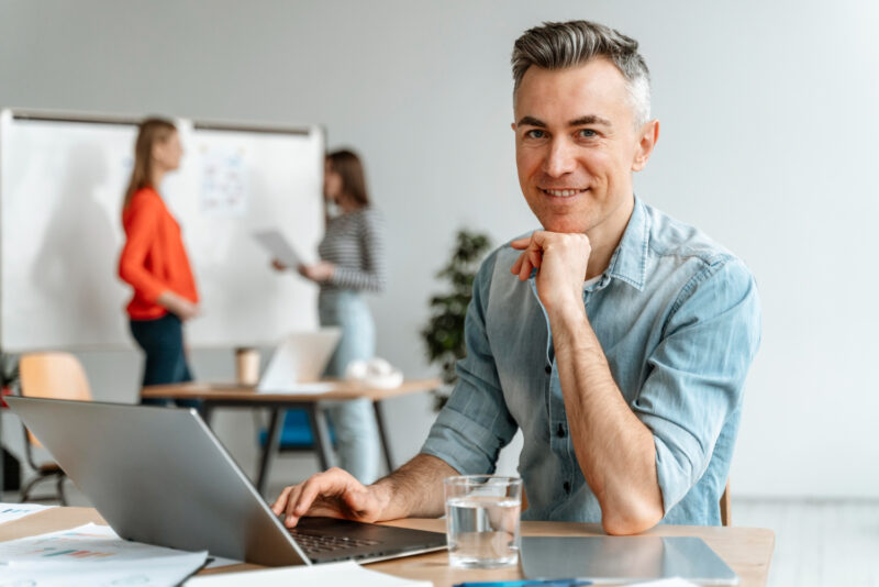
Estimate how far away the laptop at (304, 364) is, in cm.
377.1
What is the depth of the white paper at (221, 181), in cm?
537.9
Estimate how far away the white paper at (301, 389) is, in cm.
371.5
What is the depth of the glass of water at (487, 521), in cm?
94.6
